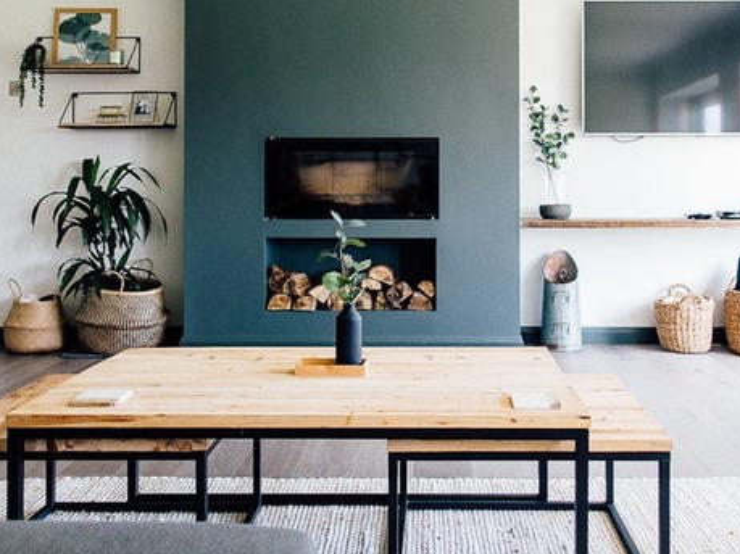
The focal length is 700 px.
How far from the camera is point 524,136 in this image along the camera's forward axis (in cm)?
418

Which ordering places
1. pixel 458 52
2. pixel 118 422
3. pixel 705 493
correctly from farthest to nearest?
pixel 458 52 → pixel 705 493 → pixel 118 422

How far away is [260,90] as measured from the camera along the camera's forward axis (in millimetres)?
3959

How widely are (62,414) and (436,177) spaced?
2.77m

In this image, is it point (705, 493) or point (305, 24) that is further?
point (305, 24)

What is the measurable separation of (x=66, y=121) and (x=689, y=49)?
381 centimetres

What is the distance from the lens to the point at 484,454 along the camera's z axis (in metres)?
1.56

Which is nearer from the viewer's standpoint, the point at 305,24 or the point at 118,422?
the point at 118,422

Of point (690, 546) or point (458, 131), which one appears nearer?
point (690, 546)

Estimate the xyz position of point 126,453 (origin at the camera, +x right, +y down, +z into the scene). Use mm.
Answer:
(-561, 406, 1716)

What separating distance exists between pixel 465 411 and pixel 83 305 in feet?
10.6

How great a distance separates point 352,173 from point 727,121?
2.27m

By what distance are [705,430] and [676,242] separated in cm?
185

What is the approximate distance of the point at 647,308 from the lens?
4.24m

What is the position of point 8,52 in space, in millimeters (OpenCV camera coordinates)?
(-2205, -1388, 4388)

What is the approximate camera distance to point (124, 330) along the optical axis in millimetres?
4064

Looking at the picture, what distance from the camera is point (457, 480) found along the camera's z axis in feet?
7.23

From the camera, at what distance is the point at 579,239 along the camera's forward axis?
4.23 metres

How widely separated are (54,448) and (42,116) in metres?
3.30

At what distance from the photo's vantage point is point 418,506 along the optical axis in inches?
79.6

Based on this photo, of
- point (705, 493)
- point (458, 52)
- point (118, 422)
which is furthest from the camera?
point (458, 52)

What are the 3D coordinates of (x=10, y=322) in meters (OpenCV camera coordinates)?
(-2.04, 0.25, 4.20)

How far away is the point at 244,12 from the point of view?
12.9 ft
